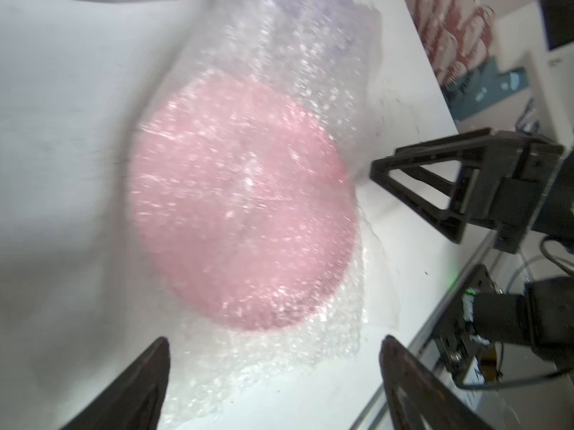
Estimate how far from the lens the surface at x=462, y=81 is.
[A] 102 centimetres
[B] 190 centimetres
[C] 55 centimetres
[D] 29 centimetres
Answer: [C] 55 centimetres
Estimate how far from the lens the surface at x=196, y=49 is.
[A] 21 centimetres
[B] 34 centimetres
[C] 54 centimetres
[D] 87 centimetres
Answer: [A] 21 centimetres
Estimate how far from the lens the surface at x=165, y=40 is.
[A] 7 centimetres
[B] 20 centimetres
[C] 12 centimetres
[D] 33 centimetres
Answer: [B] 20 centimetres
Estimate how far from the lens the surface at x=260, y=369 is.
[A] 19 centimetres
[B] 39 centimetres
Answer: [A] 19 centimetres
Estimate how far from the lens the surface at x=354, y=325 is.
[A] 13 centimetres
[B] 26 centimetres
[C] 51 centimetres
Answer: [B] 26 centimetres
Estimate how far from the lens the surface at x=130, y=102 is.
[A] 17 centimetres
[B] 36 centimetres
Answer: [A] 17 centimetres
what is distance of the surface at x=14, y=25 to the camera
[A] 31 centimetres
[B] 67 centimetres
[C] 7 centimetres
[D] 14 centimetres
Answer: [D] 14 centimetres
